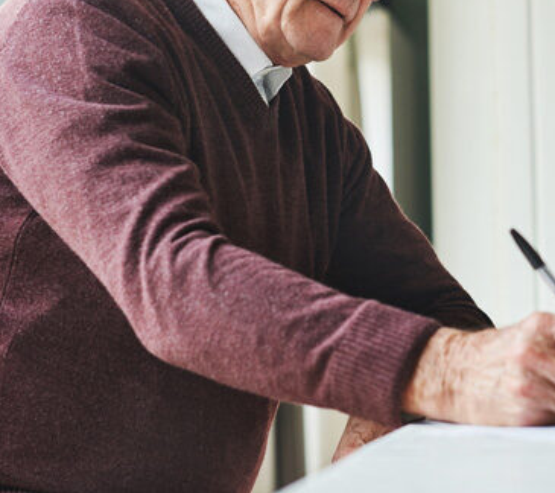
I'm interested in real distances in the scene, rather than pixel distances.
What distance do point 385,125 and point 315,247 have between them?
4328 mm

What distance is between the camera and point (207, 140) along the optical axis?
52.8 inches

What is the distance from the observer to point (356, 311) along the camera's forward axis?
893 mm

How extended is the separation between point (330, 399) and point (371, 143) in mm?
4951

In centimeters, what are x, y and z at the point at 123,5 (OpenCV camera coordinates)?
(-15, -23, 126)

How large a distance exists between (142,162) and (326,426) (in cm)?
409

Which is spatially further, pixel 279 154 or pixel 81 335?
pixel 279 154

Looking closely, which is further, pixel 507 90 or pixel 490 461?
pixel 507 90

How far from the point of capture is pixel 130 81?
1.15m

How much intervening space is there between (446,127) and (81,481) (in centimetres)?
257

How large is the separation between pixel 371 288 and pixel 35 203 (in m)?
0.53

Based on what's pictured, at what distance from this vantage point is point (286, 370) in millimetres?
891

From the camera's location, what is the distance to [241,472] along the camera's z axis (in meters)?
1.34

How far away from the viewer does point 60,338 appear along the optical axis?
4.00ft

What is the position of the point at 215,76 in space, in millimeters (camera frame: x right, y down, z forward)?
(-68, -184, 1406)

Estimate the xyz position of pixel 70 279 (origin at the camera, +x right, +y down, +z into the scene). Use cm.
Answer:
(-19, 3, 123)

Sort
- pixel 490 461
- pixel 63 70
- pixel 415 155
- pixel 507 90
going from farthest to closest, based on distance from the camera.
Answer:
1. pixel 415 155
2. pixel 507 90
3. pixel 63 70
4. pixel 490 461

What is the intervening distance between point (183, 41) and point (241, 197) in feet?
0.57

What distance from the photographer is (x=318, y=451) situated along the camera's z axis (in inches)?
196

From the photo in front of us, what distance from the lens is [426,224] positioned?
228 inches

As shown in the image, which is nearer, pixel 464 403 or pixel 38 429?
pixel 464 403

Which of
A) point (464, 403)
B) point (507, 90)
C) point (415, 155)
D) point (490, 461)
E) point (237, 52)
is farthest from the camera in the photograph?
point (415, 155)

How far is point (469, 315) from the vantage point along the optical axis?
54.7 inches
